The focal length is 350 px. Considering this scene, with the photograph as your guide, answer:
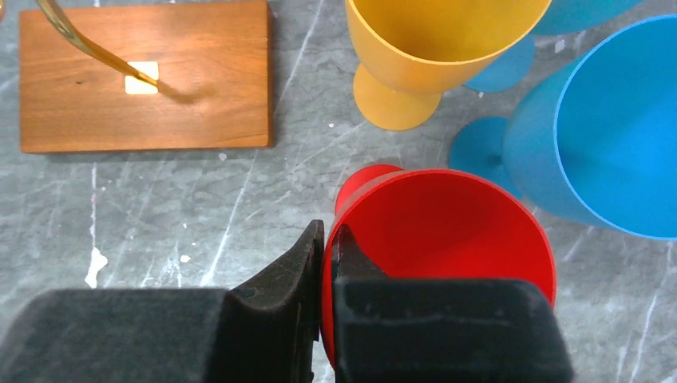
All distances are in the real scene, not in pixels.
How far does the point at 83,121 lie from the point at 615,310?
0.47m

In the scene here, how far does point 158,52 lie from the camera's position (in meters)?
0.28

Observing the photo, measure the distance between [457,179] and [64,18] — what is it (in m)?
0.24

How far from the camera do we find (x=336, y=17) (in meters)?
0.29

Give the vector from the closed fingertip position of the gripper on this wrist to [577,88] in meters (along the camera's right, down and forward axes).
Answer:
(0.126, -0.071, 0.028)

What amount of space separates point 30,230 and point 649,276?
532mm

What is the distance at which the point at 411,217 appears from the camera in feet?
0.47

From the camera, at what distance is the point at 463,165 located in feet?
0.94

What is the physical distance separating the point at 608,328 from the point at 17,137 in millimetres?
536

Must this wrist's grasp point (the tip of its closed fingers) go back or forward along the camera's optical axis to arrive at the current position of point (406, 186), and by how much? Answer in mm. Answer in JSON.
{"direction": "back", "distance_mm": 19}

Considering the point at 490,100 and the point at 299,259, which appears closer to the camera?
the point at 299,259

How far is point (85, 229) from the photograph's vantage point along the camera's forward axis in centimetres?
30.4

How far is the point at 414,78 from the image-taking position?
151 millimetres

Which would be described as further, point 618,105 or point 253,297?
point 618,105

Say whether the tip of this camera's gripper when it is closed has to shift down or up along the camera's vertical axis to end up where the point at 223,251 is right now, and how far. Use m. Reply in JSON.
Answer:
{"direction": "down", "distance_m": 0.035}

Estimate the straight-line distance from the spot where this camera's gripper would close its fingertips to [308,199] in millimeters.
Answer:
148

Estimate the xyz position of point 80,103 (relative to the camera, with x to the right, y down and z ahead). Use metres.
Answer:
(-0.220, -0.072, 0.284)

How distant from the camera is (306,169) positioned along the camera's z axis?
0.967ft

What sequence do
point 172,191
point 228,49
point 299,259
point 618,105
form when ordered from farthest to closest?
point 172,191, point 228,49, point 618,105, point 299,259

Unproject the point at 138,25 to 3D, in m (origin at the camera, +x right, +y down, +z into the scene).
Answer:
(-0.170, -0.135, 0.282)

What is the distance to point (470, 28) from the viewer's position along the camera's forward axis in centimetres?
19.2

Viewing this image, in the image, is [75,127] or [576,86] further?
[75,127]

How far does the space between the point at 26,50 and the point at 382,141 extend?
12.11 inches

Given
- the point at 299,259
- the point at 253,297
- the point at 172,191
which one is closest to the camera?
the point at 253,297

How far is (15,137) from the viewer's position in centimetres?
30.8

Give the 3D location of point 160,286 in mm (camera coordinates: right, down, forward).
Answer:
(-161, 84, 300)

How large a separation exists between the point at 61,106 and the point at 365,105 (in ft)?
0.83
